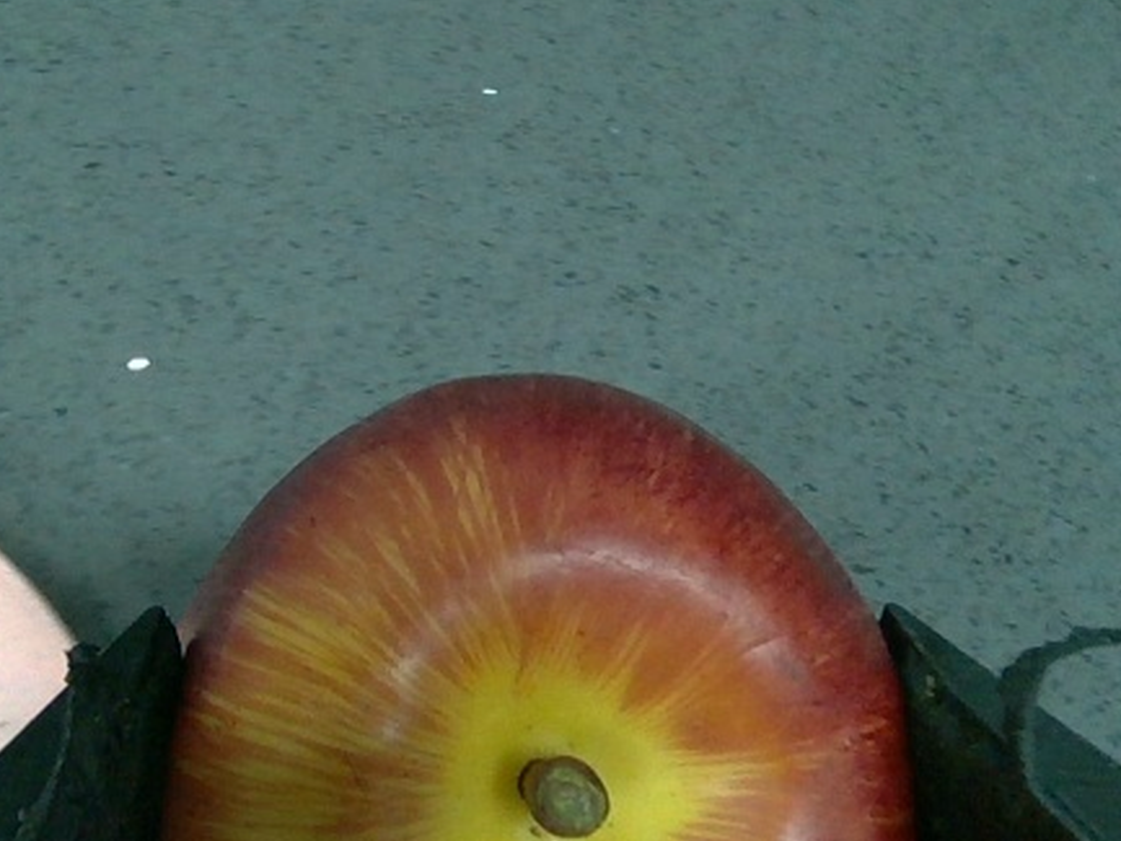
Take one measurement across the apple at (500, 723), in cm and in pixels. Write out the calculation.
Physical span: about 6.0 cm
Endpoints: (182, 723), (897, 723)
Span in pixels = 897 - 182 = 715 px
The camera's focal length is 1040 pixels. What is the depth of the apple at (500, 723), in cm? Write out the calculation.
Depth = focal length * physical span / span in pixels = 1040 * 6.0 / 715 = 8.7 cm
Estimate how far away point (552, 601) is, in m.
0.084
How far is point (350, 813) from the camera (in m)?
0.081
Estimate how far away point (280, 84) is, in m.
0.313
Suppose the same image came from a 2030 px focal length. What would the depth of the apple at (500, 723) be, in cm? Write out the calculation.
Depth = focal length * physical span / span in pixels = 2030 * 6.0 / 715 = 17.0 cm
